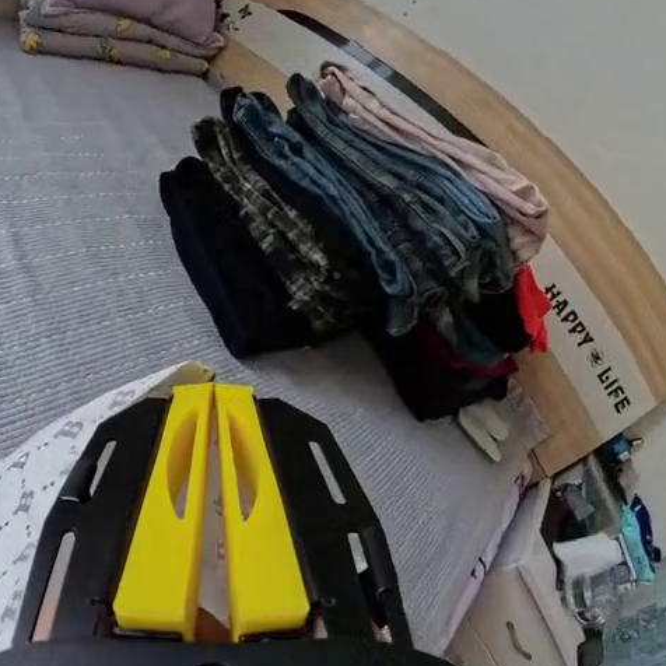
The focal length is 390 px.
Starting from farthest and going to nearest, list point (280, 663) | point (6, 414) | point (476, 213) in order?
point (476, 213) → point (6, 414) → point (280, 663)

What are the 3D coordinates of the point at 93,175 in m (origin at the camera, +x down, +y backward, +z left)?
(-0.308, -0.613, 0.425)

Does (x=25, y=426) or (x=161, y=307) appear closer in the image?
(x=25, y=426)

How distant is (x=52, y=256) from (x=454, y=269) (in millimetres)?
546

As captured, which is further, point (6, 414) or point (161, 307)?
point (161, 307)

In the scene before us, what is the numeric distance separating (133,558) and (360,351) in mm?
709

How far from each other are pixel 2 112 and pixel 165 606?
3.213 feet

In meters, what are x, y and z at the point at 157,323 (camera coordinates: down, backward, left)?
(-0.016, -0.513, 0.242)

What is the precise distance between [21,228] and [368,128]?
0.530 meters

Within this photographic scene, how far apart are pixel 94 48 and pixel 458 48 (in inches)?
40.92

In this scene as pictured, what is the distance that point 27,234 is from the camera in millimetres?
455

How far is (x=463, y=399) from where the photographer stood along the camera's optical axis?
80.9 cm

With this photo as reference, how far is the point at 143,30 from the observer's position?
95.9cm

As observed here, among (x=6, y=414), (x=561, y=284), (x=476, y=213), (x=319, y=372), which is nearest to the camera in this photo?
(x=6, y=414)

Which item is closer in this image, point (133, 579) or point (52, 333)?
point (133, 579)

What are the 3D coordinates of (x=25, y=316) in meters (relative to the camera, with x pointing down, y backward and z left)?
(-0.029, -0.389, 0.374)

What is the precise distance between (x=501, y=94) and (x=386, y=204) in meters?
0.672

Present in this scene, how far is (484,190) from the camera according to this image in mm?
465

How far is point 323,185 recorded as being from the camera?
1.753ft

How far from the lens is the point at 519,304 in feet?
2.183

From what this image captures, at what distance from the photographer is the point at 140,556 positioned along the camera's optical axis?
0.059m

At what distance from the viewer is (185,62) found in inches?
43.77

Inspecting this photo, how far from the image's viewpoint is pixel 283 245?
0.565 metres
